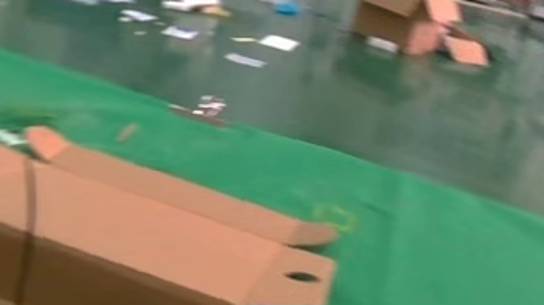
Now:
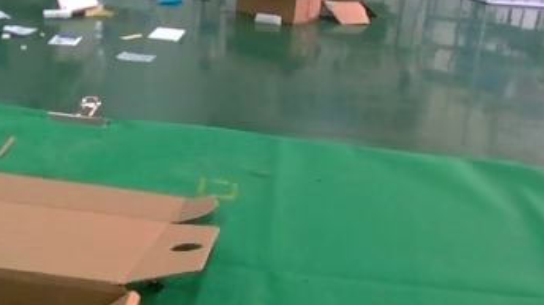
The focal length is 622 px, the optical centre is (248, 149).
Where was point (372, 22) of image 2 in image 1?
[488, 65]
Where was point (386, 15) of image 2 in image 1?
[503, 59]
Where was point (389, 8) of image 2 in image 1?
[508, 53]
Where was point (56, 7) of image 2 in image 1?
out of view
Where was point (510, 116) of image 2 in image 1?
out of view
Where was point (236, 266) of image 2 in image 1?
out of view
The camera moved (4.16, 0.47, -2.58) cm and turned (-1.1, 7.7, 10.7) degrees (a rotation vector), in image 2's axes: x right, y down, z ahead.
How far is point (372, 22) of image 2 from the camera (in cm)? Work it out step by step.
Match in image 1: (488, 65)
Lens distortion: small
With the camera's turn undone = (488, 65) rotated by (1.1, -7.7, -10.7) degrees = (377, 22)
Disparity in x = 377 - 372 = 5 px, too small to triangulate
Depth by eye ≈ 445.7 cm
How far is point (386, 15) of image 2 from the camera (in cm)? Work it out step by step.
Match in image 1: (503, 59)
Lens distortion: small
With the camera's turn undone = (503, 59) rotated by (1.1, -7.7, -10.7) degrees = (390, 14)
Disparity in x = 390 - 386 = 4 px, too small to triangulate
Depth by eye ≈ 463.8 cm
